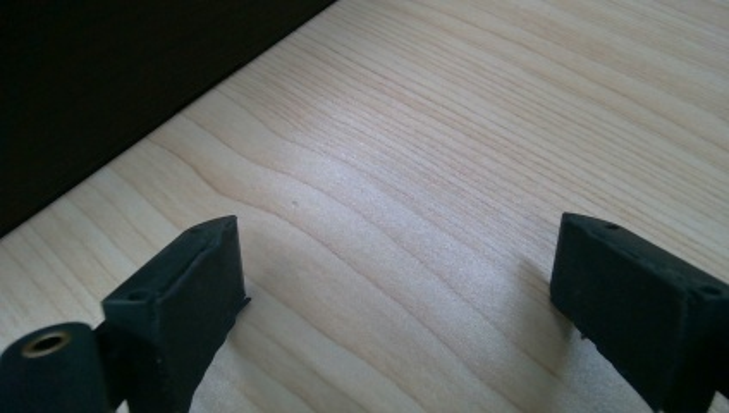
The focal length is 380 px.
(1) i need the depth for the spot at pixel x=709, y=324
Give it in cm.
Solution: 5.5 cm
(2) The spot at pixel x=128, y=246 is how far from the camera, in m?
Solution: 0.106 m
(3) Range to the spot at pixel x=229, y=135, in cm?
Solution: 12.5 cm
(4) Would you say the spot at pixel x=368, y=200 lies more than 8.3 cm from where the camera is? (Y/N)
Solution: Y
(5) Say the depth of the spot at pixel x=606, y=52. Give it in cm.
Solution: 14.5 cm
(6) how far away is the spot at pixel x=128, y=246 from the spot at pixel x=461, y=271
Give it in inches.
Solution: 3.7 in
